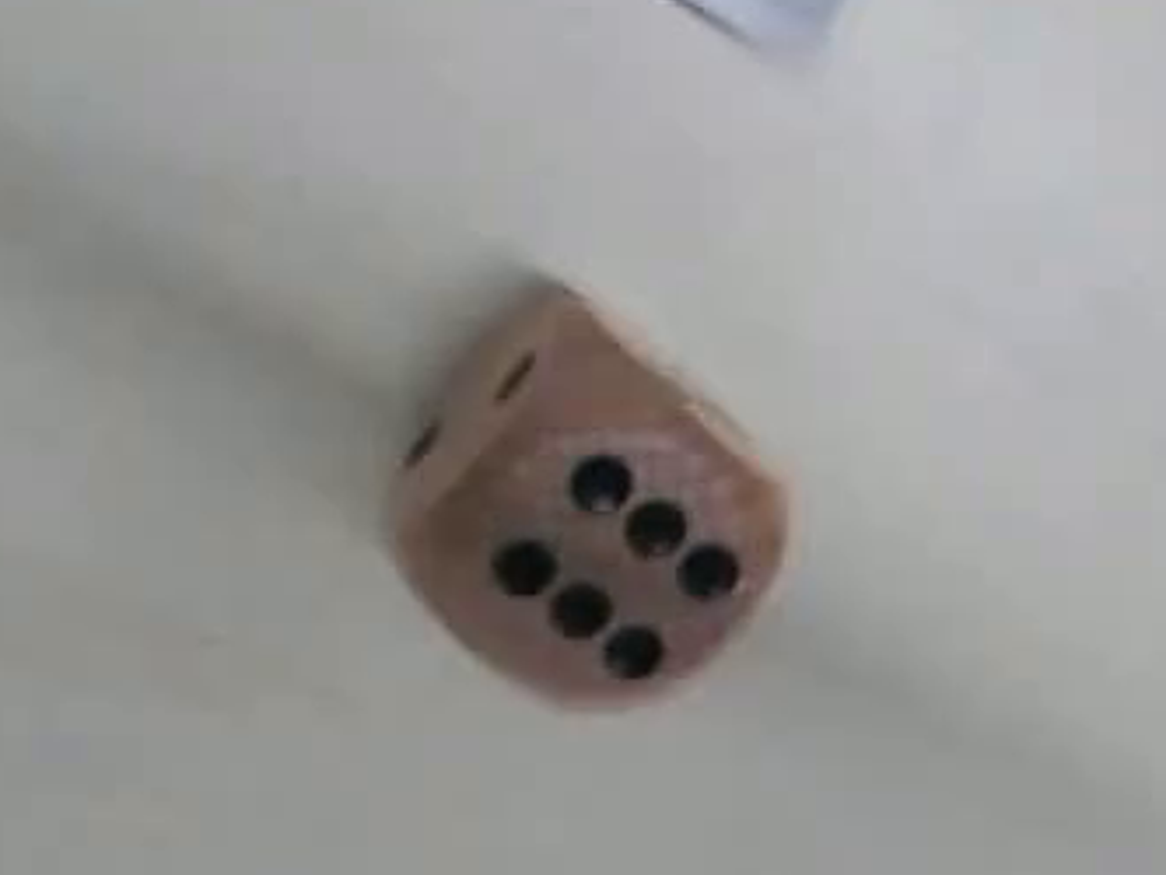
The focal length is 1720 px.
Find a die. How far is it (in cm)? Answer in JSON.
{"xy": [586, 523], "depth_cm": 14.7}
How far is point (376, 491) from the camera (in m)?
0.172
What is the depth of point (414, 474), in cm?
15.8
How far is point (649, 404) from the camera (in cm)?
14.6
